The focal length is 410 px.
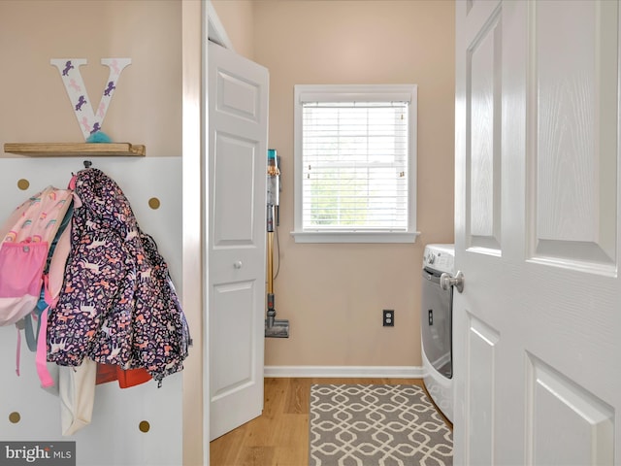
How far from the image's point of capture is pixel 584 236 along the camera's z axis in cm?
66

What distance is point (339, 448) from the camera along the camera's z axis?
2102 millimetres

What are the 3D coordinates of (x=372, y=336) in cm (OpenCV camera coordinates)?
(47, 79, 312)

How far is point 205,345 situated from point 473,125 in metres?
1.45

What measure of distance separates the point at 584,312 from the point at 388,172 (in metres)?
2.55

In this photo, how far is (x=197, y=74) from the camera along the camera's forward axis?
1.82m

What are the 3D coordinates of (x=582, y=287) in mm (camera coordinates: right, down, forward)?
(434, 87, 650)

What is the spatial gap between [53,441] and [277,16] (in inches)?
116

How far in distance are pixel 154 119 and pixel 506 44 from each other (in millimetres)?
1221

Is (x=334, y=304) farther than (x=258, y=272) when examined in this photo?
Yes

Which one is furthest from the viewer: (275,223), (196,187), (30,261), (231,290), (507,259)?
(275,223)

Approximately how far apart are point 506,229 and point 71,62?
1616mm

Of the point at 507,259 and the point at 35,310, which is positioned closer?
the point at 507,259

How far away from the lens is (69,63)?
154 cm

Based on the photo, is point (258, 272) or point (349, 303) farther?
point (349, 303)

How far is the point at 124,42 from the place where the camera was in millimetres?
1555

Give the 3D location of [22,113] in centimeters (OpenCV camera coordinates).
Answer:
(-110, -46, 155)

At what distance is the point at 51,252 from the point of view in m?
1.39

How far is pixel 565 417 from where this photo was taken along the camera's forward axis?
0.71m

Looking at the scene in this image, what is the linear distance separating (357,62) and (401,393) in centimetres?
242

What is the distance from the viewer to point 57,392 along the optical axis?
147cm

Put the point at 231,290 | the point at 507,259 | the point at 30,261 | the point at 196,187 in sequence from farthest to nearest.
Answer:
the point at 231,290, the point at 196,187, the point at 30,261, the point at 507,259

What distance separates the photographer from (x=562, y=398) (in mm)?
716
